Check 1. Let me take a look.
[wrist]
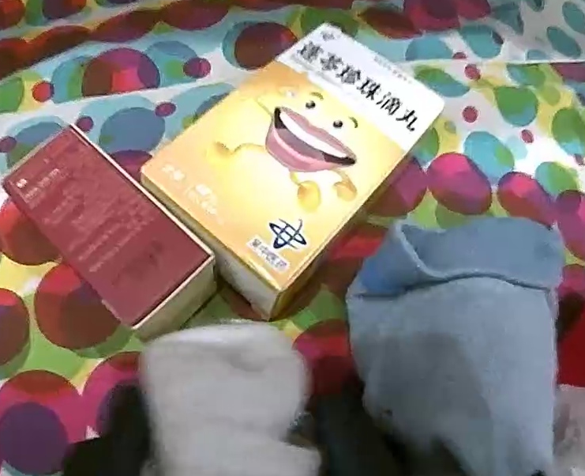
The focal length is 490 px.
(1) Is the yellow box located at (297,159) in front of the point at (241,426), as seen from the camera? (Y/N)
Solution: N
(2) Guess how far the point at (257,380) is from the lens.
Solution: around 99 mm
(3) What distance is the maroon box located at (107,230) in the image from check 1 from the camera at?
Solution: around 118 mm
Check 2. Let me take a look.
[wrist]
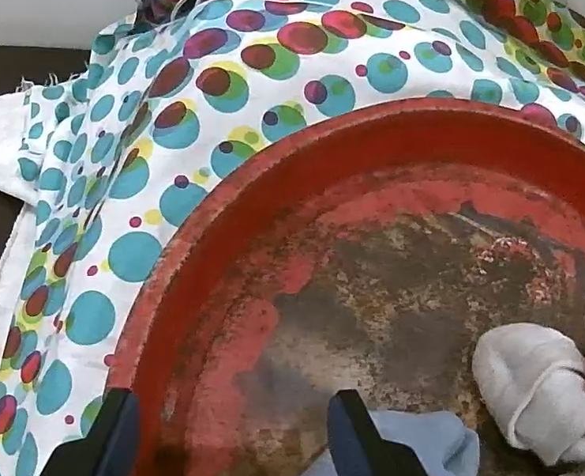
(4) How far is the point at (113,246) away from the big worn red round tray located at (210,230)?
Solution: around 59 mm
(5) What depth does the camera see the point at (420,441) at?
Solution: around 142 mm
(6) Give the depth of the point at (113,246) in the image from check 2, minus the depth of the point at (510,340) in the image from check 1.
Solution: 102 mm
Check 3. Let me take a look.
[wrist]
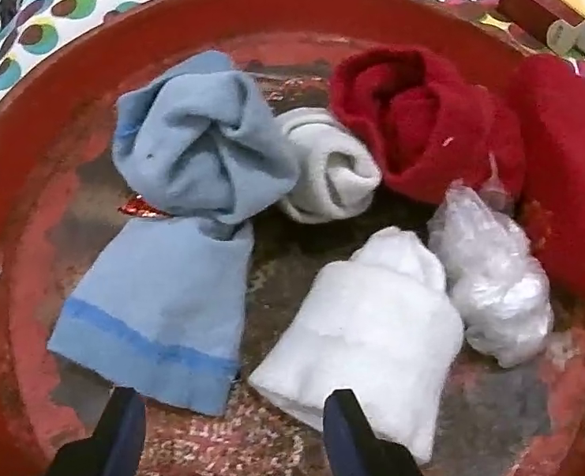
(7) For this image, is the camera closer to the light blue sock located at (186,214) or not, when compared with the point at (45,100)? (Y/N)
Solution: Y
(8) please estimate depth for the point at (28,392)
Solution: around 168 mm
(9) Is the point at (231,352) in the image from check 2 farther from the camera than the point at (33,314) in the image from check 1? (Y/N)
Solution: Y
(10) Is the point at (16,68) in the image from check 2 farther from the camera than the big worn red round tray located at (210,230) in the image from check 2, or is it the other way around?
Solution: the point at (16,68) in the image from check 2
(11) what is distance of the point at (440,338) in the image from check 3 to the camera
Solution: around 148 mm
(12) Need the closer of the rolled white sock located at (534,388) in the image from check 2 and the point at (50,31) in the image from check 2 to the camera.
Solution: the rolled white sock located at (534,388) in the image from check 2
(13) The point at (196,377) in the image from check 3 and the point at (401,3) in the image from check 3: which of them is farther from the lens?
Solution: the point at (401,3) in the image from check 3
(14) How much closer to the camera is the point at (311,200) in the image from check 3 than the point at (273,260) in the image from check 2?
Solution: 39 mm
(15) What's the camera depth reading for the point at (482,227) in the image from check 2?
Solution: around 239 mm
